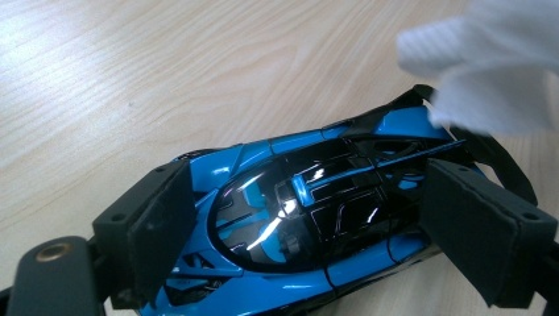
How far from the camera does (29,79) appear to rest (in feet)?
0.52

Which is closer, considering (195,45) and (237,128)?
(237,128)

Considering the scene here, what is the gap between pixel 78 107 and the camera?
0.15 metres

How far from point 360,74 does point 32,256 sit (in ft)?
0.60

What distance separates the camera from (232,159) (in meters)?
0.11

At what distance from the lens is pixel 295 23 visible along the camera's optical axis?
219 mm

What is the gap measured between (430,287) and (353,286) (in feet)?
0.15

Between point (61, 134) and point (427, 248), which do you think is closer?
point (427, 248)

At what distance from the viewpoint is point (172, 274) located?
0.09m

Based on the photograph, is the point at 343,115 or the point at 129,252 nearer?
the point at 129,252

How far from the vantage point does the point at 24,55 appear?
17.0cm

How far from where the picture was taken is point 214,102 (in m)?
0.16

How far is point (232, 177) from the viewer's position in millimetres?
109

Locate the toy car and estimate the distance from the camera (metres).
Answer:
(310, 223), 0.092 metres

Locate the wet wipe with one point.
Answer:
(495, 73)

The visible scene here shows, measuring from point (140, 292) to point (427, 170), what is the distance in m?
0.08

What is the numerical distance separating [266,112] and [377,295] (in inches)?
4.10

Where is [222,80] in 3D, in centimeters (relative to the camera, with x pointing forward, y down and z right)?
(17.3, -4.7, -3.5)

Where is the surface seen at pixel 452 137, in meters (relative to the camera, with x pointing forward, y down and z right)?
(0.123, -0.009, 0.075)
